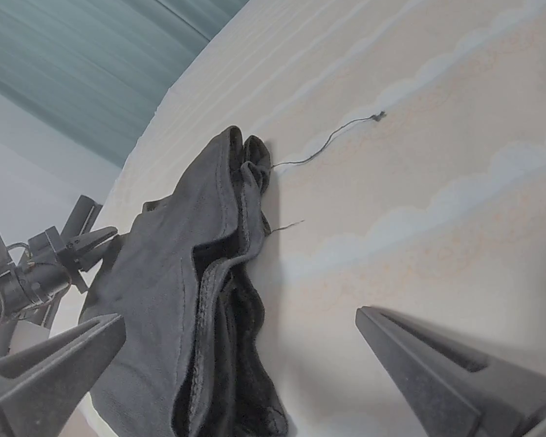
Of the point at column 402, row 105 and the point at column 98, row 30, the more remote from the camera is the point at column 98, row 30.
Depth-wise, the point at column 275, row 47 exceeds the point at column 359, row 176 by 18.2 centimeters.
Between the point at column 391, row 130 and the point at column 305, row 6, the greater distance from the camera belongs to the point at column 305, row 6.
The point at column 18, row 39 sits 101.4 centimeters from the camera.
